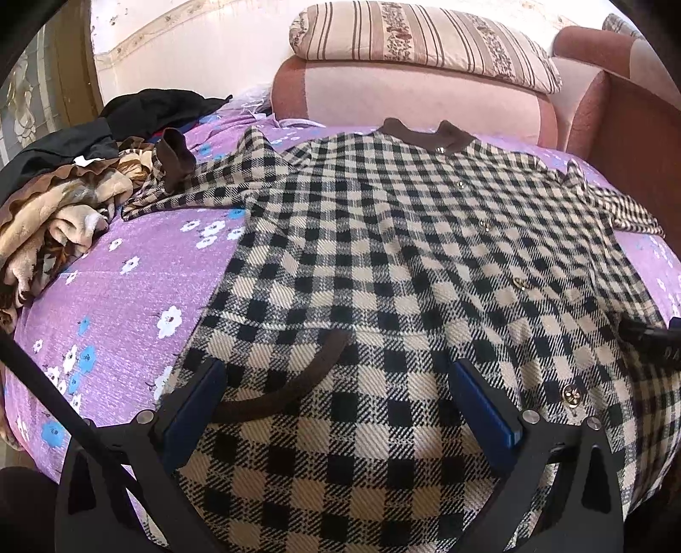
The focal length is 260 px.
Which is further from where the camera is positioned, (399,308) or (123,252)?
(123,252)

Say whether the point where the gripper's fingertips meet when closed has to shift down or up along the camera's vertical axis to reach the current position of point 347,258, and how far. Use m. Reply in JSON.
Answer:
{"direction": "up", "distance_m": 0.054}

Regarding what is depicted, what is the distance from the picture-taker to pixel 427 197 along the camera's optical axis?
260mm

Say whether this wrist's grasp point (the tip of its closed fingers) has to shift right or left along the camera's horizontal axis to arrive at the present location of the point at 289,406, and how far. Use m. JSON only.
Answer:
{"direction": "left", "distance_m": 0.022}

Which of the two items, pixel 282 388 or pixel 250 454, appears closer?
pixel 250 454

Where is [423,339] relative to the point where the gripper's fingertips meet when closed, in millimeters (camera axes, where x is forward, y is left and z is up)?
(7, -47, 5)

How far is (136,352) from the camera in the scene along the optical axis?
0.138 m

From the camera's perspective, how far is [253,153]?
27.1 centimetres

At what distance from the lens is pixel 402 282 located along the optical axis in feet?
0.557

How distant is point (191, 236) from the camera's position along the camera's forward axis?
234 mm

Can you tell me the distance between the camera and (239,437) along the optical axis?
10.0cm

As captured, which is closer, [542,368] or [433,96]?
[542,368]

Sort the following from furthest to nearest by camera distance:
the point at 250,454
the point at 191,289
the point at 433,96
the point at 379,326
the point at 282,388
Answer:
the point at 433,96, the point at 191,289, the point at 379,326, the point at 282,388, the point at 250,454

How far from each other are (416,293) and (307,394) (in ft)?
0.298

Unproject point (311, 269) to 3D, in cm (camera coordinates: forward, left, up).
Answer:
(18.4, 1.9, 1.0)

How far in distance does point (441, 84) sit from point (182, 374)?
69.9 cm

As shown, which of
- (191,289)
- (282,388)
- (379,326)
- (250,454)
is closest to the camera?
(250,454)

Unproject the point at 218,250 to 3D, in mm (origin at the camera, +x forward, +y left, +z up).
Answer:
(214, 106, 30)

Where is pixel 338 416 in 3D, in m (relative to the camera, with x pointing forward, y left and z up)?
(0.108, 0.000, -0.059)

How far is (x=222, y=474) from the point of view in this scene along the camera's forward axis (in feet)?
0.288

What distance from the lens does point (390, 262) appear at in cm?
18.3

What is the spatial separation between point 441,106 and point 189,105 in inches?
27.29

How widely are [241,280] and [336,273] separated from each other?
0.064m

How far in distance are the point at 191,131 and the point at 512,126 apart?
79.1 cm

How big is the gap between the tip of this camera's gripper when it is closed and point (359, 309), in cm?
3.4

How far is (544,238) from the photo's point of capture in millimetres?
201

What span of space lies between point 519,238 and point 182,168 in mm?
393
